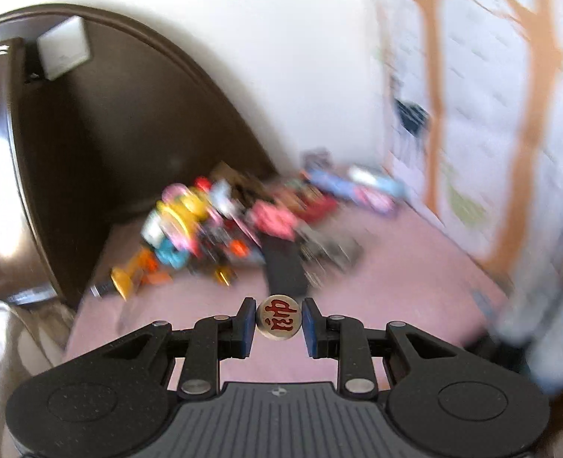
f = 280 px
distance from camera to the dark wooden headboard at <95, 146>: 37.1 centimeters.
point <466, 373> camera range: 5.5 centimeters.
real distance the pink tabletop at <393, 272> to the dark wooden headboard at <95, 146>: 47.2 centimeters.
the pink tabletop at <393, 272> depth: 27.1 centimeters.
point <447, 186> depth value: 28.0 centimeters.
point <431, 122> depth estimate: 27.0 centimeters.
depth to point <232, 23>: 35.6 centimeters.
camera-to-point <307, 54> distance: 41.3 centimeters.
